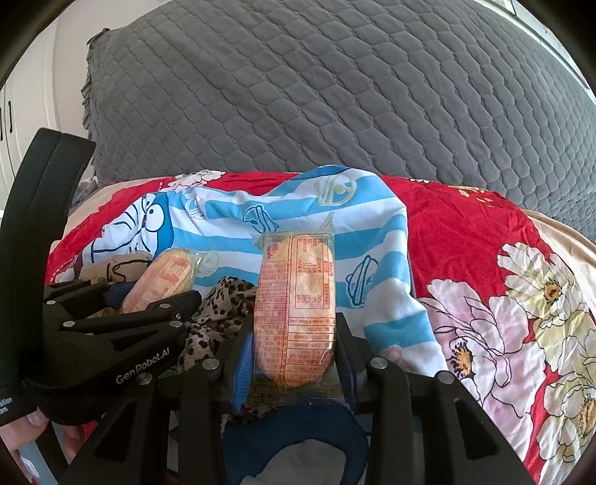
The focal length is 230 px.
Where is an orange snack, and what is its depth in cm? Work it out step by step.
Location: (294, 305)
Endpoints: (254, 310), (335, 310)
Apparent span = 335 - 254 = 81 px
True span ≈ 3.8 cm
Depth = focal length · true span / apparent span = 230 · 3.8 / 81 = 10.8 cm
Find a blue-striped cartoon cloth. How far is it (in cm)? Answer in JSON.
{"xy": [350, 204], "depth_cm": 17.6}
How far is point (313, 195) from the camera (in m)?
0.19
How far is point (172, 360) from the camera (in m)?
0.09
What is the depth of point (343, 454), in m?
0.08
